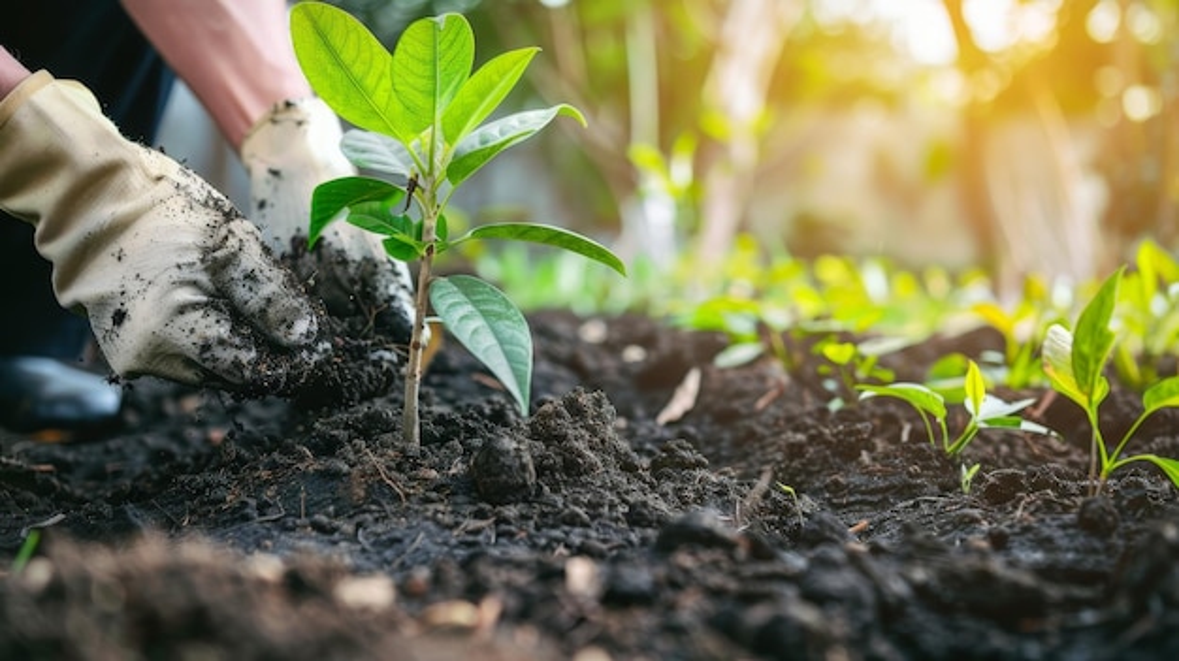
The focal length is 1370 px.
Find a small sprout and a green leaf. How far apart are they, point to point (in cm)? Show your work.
Small sprout: at (972, 403), depth ≈ 77.1 cm
Green leaf: at (547, 240), depth ≈ 70.2 cm
Offset in the image plane ≈ 25.3 cm
Depth offset = 77.1 − 70.2 = 6.9 cm
Distance = √(offset in the image plane² + depth offset²) = √(25.3² + 6.9²) = 26.2 cm
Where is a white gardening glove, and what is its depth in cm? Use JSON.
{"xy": [341, 245], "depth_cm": 83.3}
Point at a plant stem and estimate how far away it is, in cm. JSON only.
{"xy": [419, 326], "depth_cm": 71.9}
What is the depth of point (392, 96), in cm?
68.9
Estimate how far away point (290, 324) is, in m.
0.754
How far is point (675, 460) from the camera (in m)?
0.788
